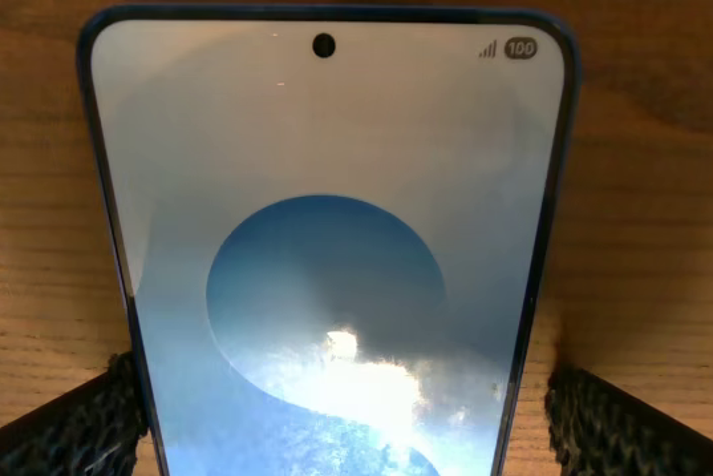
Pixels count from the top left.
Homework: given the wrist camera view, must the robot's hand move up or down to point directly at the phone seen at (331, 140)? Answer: up
